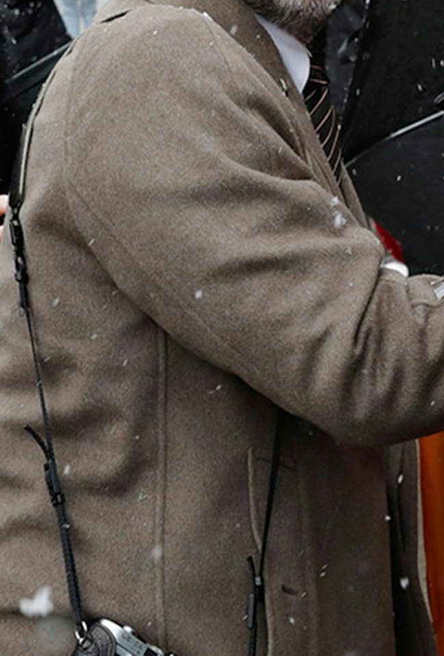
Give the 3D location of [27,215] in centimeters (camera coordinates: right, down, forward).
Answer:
(-23, -13, 173)

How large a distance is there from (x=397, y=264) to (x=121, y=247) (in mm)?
325

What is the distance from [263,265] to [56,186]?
292mm

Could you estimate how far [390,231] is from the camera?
15.4 ft

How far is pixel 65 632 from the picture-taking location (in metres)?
1.76

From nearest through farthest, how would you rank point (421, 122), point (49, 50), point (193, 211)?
point (193, 211) → point (421, 122) → point (49, 50)

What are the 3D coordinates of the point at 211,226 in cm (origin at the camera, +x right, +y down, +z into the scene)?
(-1, -11, 153)

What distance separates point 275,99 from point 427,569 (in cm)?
63

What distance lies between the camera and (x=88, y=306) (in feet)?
5.57

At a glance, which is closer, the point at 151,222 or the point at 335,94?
the point at 151,222

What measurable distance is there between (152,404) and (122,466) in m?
0.08

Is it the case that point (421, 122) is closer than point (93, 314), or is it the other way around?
point (93, 314)

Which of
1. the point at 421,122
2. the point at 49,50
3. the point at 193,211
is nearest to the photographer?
the point at 193,211

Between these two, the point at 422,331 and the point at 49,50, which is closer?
the point at 422,331

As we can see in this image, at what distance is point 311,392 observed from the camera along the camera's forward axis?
1529 millimetres

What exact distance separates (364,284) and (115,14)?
45 cm

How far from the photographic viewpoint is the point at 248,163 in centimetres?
158

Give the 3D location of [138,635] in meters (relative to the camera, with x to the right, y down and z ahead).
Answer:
(-0.09, 0.35, 1.71)

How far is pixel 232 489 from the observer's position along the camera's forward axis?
5.55ft

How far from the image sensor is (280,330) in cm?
152

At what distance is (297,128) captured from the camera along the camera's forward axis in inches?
69.4

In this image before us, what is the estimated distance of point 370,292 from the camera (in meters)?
1.54

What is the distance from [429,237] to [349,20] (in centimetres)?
105
